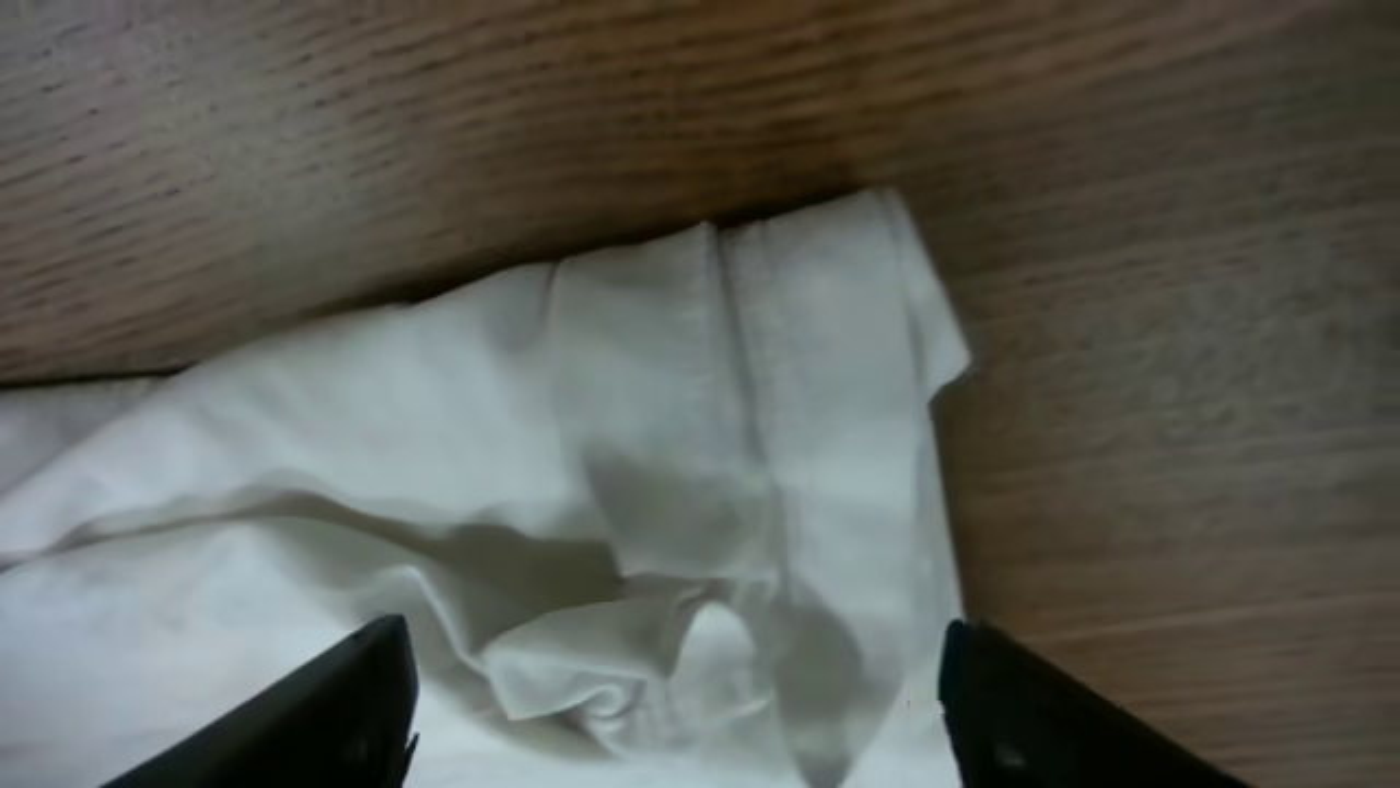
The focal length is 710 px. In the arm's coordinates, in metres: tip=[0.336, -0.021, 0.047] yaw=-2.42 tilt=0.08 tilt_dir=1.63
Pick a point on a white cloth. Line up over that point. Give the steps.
White cloth: pixel (585, 460)
Going straight down, the gripper lands at: (705, 468)
Gap right in the image ~ -0.023 m
Gap up in the image ~ 0.000 m
Image right, in the arm's axes = (cos(yaw), sin(yaw)) = (cos(-2.42), sin(-2.42)) = (-0.751, -0.661)
Image up, in the arm's axes = (-sin(yaw), cos(yaw)) = (0.661, -0.751)
Move = gap right * image right + gap up * image up = -0.023 * (-0.751, -0.661) + 0.000 * (0.661, -0.751) = (0.017, 0.015) m
New position = tip + move = (0.336, -0.021) + (0.017, 0.015) = (0.353, -0.006) m
Length of the move = sqrt(0.017**2 + 0.015**2) = 0.023 m
Already lined up (within 0.02 m)? 0.023 >= 0.02, so no
